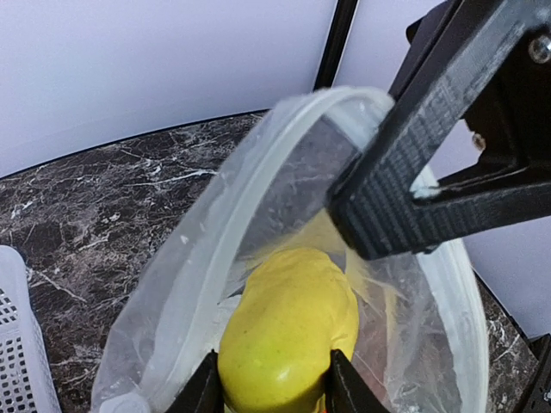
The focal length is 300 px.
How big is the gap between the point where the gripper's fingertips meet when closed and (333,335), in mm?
23

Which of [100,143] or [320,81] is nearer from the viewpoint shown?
[100,143]

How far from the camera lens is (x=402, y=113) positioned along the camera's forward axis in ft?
0.170

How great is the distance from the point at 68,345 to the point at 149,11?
47.1 cm

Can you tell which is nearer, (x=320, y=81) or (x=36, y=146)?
(x=36, y=146)

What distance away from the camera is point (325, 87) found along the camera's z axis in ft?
2.150

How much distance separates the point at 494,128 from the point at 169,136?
0.506m

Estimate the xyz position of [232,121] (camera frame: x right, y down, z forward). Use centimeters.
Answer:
(-7.0, -16.8, 55.9)

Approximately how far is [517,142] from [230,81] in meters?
0.552

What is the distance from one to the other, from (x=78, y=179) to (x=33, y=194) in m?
0.082

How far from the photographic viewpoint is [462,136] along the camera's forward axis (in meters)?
0.427

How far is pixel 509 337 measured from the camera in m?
0.322

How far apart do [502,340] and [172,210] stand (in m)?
0.531

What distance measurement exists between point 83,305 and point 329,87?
2.151ft

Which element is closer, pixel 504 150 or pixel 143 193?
pixel 504 150

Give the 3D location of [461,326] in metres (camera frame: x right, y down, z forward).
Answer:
(0.057, 0.035, 0.069)

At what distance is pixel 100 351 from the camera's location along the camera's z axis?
24.8 cm

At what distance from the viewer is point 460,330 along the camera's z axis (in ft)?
0.229

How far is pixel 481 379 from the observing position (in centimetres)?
7.0

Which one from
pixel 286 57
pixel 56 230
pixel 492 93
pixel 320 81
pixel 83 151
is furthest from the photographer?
pixel 320 81

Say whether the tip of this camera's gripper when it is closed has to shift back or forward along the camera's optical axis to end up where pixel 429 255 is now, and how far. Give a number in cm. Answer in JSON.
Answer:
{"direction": "back", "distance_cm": 2.6}

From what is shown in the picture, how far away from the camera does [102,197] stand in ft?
1.255

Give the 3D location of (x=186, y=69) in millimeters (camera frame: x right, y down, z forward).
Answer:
(-146, -247, 475)

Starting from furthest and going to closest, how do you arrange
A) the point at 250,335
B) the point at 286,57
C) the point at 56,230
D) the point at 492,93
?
the point at 286,57
the point at 56,230
the point at 250,335
the point at 492,93

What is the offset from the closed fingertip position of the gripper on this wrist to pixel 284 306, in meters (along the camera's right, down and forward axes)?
(0.003, -0.021, 0.004)

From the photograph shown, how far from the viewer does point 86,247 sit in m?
0.325

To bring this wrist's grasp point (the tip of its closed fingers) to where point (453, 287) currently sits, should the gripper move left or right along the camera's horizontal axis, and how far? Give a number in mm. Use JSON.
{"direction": "right", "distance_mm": 47}
